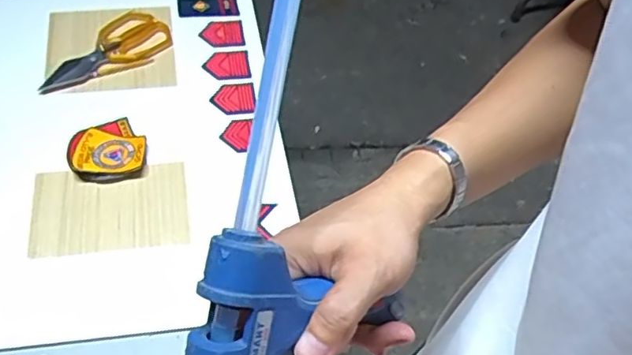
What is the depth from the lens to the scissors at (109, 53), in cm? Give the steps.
Edge pixels: (39, 87), (172, 47)
Actual size across the line of sight ≈ 21.4 cm
Size in pixels = sqrt((172 - 39)^2 + (87 - 47)^2) = 139 px
Focal length ≈ 590 px
Depth = focal length * actual size / size in pixels = 590 * 21.4 / 139 = 90.8 cm
